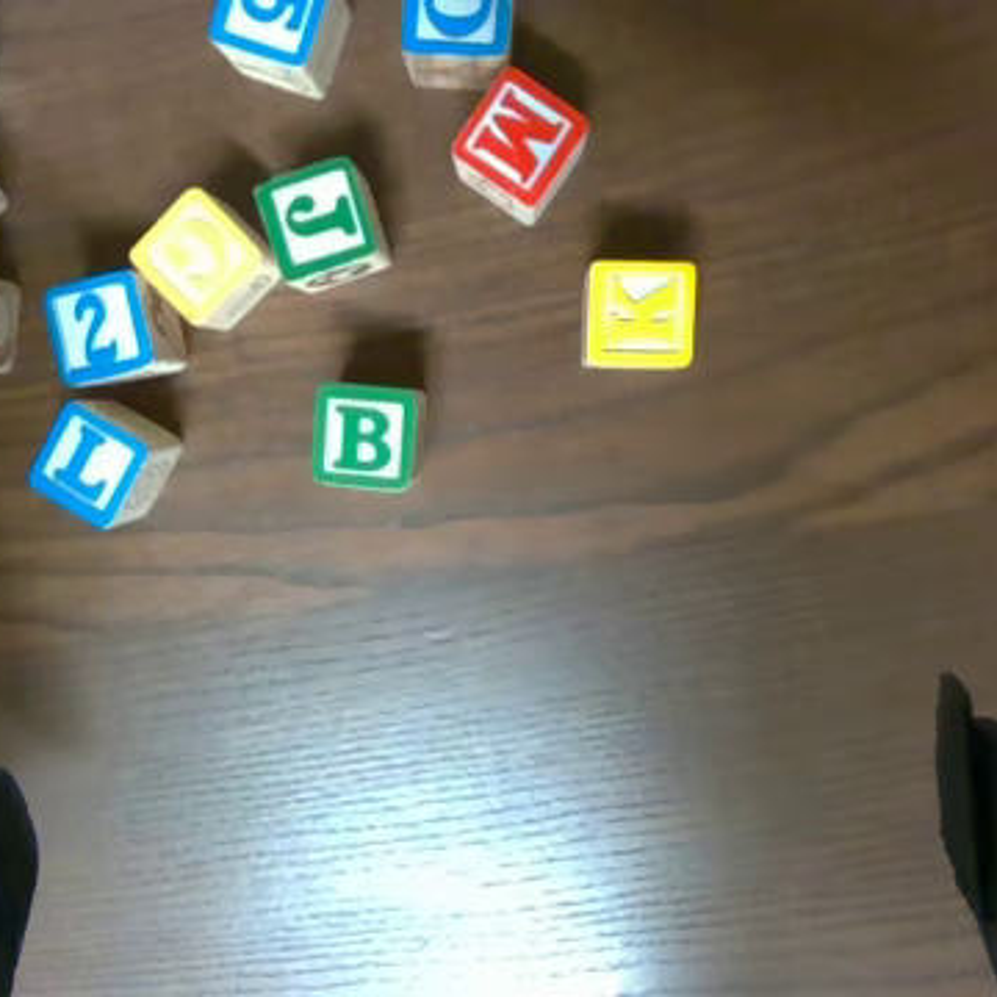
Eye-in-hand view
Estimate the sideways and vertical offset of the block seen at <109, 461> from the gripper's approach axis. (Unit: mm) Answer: Left by 109 mm, down by 34 mm
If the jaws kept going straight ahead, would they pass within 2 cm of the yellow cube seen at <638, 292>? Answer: No
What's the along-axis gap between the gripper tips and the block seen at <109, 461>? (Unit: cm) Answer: ~18 cm
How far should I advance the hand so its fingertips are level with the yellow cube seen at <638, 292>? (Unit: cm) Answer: ~19 cm
